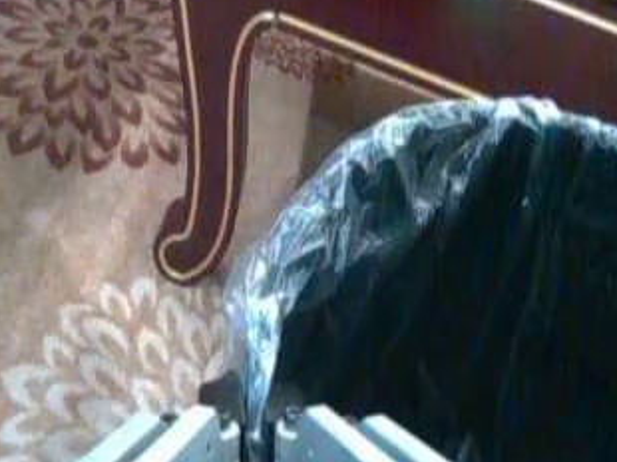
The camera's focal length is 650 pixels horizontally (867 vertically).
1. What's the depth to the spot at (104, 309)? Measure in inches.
30.9 inches.
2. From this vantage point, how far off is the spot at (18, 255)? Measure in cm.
78.6 centimeters.
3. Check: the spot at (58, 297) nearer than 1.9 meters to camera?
Yes.
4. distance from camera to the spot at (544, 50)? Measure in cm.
66.7 centimeters.
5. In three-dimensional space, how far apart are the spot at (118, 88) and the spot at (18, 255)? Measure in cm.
35.3 centimeters.
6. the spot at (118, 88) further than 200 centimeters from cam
No.
